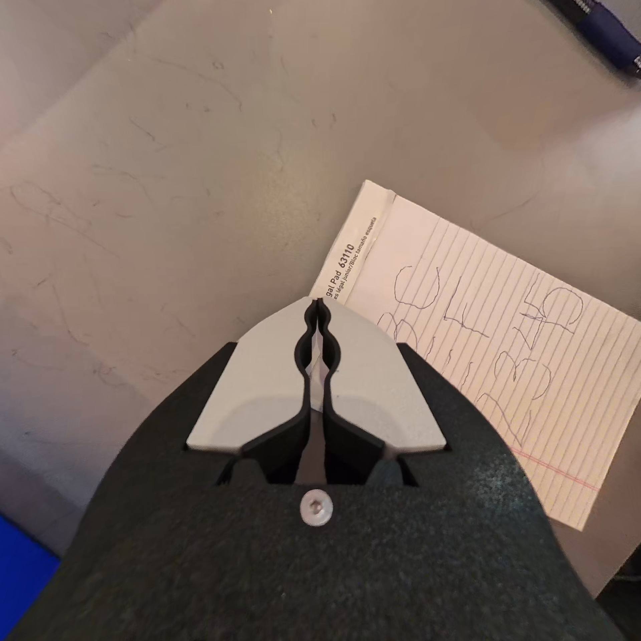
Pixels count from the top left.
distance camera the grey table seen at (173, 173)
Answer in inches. 5.7 inches
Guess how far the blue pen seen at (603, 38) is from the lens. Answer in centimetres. 15.9 centimetres
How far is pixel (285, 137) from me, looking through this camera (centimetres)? 15.0 centimetres
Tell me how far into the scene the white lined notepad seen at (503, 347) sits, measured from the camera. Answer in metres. 0.160 metres
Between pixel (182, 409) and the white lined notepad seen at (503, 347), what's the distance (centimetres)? 17.0 centimetres
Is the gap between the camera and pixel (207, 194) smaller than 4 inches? no
